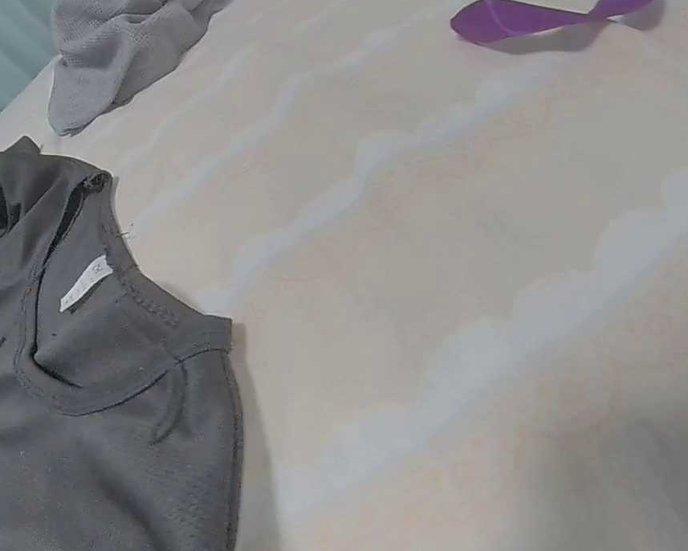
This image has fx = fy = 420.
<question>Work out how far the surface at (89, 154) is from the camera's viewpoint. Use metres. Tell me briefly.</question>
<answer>The distance from the camera to the surface at (89, 154) is 0.276 m.</answer>
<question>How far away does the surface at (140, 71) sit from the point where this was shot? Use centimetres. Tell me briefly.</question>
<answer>The range from the camera to the surface at (140, 71) is 30.3 cm.</answer>
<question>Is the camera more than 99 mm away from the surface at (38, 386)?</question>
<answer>yep</answer>
